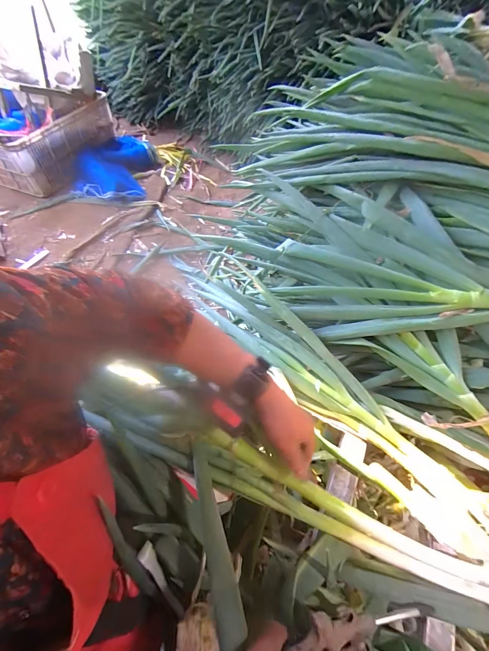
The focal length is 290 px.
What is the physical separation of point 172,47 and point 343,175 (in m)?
1.358

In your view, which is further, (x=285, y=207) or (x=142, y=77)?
(x=142, y=77)

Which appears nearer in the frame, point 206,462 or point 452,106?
point 206,462

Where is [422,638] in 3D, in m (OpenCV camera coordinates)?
(0.230, 0.406, 0.373)

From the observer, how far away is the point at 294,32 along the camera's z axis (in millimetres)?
1152

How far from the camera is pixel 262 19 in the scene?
118.2cm

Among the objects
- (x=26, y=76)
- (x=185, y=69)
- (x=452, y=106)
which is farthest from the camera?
(x=185, y=69)

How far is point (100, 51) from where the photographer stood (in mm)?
1443

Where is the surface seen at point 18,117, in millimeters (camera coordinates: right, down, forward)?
(-926, -853, 1180)

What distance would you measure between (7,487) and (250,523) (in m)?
0.492

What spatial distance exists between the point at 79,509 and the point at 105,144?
1608 mm

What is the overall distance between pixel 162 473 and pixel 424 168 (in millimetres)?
667

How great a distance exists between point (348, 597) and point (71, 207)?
5.019 ft

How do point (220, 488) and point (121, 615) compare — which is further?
point (220, 488)

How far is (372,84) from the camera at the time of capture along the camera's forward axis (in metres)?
0.552

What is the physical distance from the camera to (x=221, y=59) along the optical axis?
4.129 feet

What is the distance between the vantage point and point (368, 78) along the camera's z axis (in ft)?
1.786

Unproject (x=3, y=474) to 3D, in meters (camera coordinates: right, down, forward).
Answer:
(-0.176, 0.109, 0.211)

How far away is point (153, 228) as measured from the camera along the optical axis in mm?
1281

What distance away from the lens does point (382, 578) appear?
15.77 inches

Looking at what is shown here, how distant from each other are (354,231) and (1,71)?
1.490 m

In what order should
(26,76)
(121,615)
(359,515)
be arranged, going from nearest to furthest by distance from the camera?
(121,615), (359,515), (26,76)

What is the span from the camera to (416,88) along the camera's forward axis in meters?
0.514
